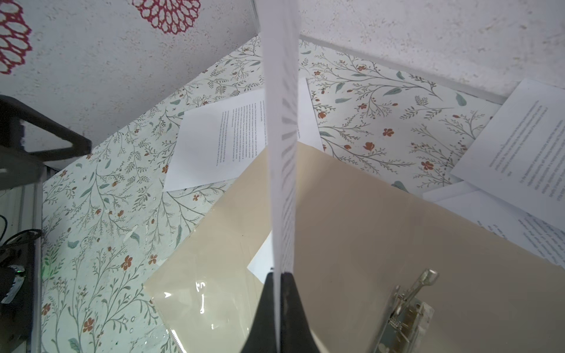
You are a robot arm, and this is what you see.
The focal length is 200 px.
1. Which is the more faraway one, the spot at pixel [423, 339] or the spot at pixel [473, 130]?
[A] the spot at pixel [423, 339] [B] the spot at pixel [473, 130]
B
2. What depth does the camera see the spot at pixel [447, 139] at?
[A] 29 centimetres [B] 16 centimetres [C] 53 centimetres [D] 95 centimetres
A
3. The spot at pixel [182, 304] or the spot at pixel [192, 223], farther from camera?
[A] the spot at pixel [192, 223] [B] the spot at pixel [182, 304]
A
